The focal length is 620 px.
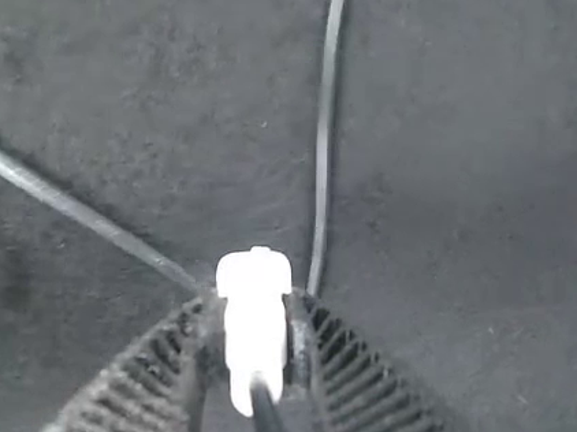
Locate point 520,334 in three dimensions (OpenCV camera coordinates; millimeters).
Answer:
(68, 35, 181)

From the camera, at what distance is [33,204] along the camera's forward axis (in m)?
0.171

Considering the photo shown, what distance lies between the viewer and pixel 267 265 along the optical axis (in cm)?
12.8

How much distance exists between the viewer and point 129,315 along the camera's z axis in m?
0.176

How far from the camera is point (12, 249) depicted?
17.2 cm

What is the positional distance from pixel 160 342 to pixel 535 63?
12.7 cm

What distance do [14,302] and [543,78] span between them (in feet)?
0.522

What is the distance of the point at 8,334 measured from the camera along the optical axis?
17.5cm

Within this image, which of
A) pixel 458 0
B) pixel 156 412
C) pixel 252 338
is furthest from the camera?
pixel 458 0

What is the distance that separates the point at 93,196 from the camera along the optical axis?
171 mm

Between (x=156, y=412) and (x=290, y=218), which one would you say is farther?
(x=290, y=218)

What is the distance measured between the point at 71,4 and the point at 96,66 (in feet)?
0.054

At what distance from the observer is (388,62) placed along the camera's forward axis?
169 millimetres

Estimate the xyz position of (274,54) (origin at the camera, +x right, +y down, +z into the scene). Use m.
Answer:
(-0.004, -0.044, 0.168)

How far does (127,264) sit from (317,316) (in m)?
0.074

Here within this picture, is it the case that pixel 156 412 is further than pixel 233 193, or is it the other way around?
pixel 233 193

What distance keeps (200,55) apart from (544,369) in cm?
13.4

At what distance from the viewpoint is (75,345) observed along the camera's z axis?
0.579 ft

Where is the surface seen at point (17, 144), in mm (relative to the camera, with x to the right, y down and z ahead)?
(-73, -19, 169)

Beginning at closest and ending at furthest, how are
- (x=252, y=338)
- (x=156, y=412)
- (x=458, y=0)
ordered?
(x=156, y=412)
(x=252, y=338)
(x=458, y=0)

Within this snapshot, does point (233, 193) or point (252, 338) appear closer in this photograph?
point (252, 338)

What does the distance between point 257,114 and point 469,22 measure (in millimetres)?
62

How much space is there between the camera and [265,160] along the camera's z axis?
17.1 cm
